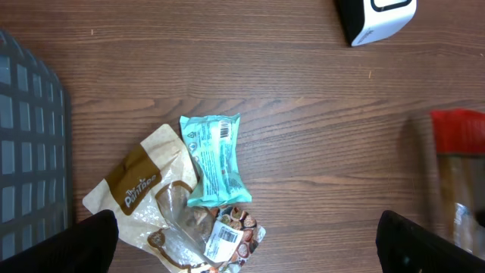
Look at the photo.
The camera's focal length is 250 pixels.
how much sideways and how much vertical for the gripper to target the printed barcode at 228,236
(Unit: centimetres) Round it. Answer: left: 2, down: 18
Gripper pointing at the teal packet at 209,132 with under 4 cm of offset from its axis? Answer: No
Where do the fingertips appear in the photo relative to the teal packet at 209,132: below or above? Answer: Below
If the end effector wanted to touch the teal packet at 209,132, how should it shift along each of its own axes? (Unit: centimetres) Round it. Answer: left: 5, down: 7, forward: 23
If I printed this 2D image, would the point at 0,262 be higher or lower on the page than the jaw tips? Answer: Lower
